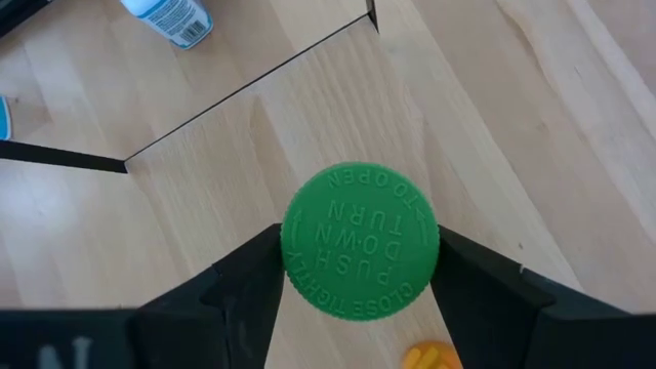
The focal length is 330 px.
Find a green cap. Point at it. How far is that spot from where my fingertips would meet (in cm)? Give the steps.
Where the fingertips would meet: pixel (360, 240), depth ~ 10.9 cm
Green cap: pixel (361, 235), depth ~ 8.8 cm
Ahead = object depth - fingertip depth = 8.8 - 10.9 = -2.1 cm
Right of the fingertips ~ -0.2 cm
Down from the fingertips ~ -0.5 cm
Total distance = sqrt(ahead**2 + right**2 + down**2) = sqrt((-2.1)**2 + (-0.2)**2 + (-0.5)**2) = 2.2 cm
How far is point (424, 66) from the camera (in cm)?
24.2
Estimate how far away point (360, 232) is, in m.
0.088
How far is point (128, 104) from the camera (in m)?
0.299
